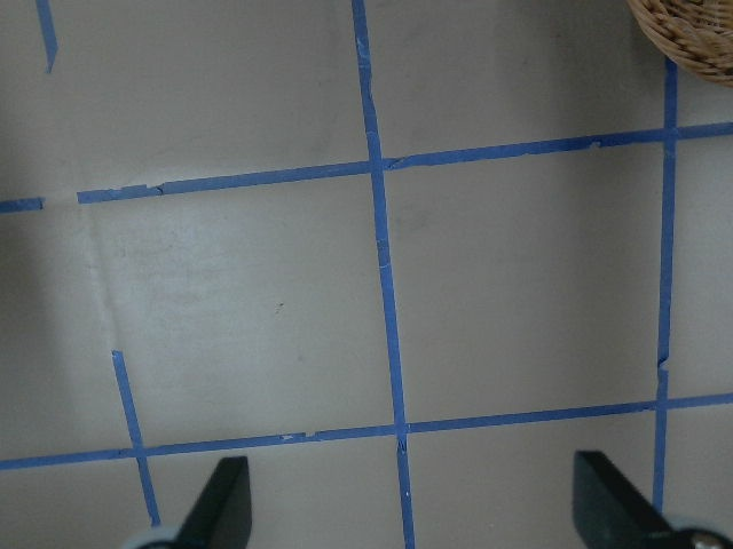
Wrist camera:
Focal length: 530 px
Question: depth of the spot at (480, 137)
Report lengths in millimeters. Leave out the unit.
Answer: 426

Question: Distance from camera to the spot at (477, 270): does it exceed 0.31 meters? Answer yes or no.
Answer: Yes.

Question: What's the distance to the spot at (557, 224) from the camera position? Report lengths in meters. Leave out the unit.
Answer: 0.442

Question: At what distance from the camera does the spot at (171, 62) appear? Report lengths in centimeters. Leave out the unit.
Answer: 41.5

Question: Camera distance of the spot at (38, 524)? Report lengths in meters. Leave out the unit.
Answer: 0.520

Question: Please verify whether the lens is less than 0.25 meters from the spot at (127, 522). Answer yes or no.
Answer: No.

